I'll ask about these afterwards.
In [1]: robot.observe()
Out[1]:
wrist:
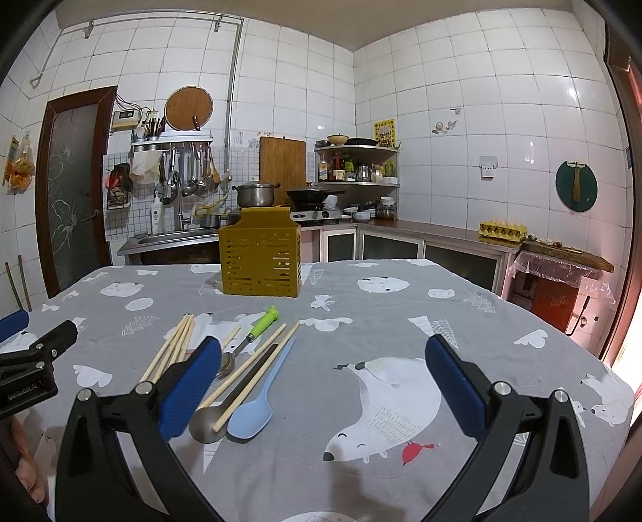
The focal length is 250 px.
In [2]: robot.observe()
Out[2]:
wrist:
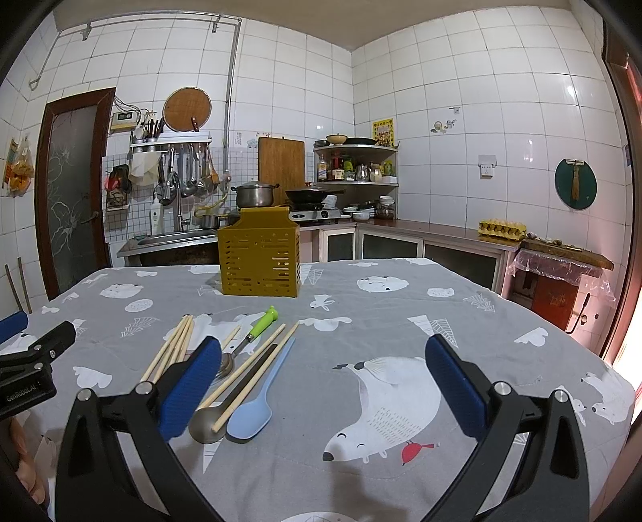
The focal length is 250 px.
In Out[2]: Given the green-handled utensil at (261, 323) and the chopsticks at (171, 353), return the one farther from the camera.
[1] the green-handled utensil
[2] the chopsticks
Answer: 1
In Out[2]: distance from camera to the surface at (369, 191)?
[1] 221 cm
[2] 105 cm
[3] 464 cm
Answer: 1
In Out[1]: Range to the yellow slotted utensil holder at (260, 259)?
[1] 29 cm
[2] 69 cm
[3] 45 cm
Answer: 3
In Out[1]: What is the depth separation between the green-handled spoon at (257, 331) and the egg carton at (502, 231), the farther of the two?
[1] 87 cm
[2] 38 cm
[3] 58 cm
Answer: 1
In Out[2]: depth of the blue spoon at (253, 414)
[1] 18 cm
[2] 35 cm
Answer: 1
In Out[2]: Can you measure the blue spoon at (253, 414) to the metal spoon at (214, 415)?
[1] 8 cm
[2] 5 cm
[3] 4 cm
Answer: 3
